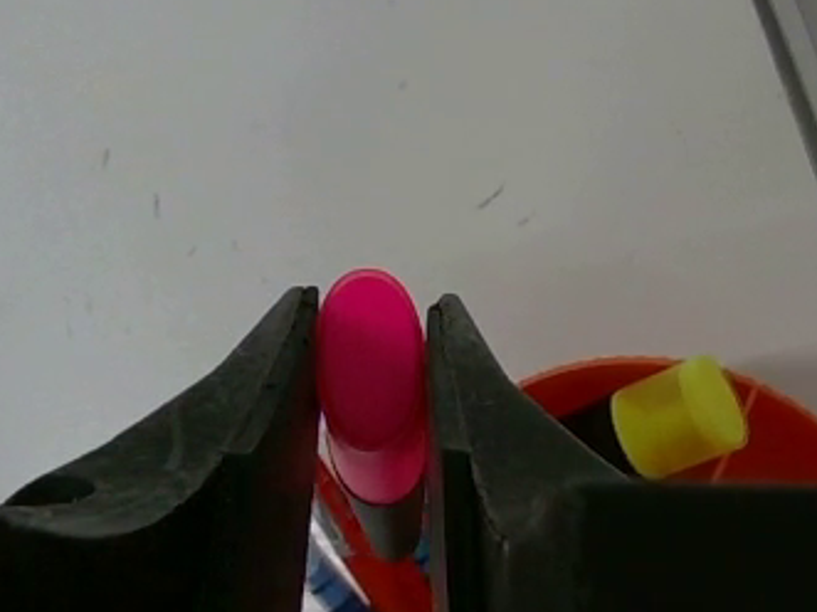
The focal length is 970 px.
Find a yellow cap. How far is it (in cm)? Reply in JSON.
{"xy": [677, 418], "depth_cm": 25.8}
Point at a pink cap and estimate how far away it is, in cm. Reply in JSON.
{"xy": [371, 326], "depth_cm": 12.9}
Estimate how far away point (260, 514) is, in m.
0.068
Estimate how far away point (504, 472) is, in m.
0.080
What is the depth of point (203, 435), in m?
0.090
